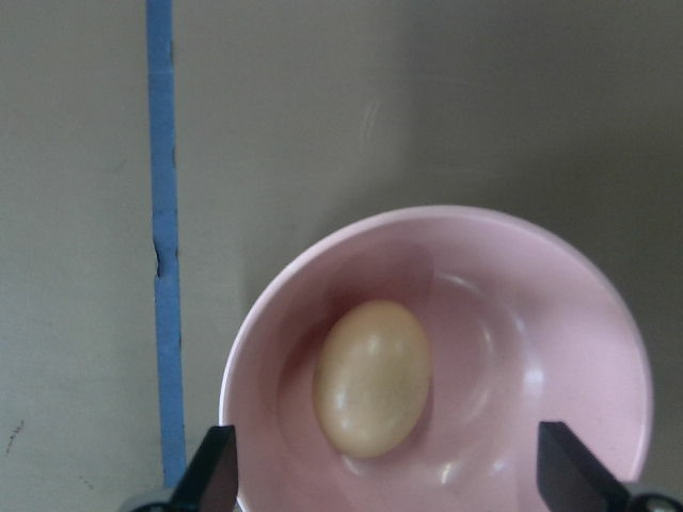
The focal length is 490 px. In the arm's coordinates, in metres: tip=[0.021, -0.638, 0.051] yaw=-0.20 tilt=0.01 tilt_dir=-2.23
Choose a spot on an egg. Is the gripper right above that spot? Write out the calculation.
Egg: pixel (374, 368)
Spot straight below the gripper: (379, 416)
Error right in the image ≈ -0.002 m
Error up in the image ≈ 0.017 m
Image right, in the arm's axes = (cos(yaw), sin(yaw)) = (cos(-0.20), sin(-0.20)) = (0.980, -0.199)
Image up, in the arm's axes = (-sin(yaw), cos(yaw)) = (0.199, 0.980)
Move = error right × image right + error up × image up = -0.002 × (0.980, -0.199) + 0.017 × (0.199, 0.980) = (0.001, 0.017) m
Target = tip + move = (0.021, -0.638) + (0.001, 0.017) = (0.022, -0.621) m
Distance to move = √(0.001² + 0.017²) = 0.017 m
Lined up (within 0.02 m)? 0.017 < 0.02, so yes
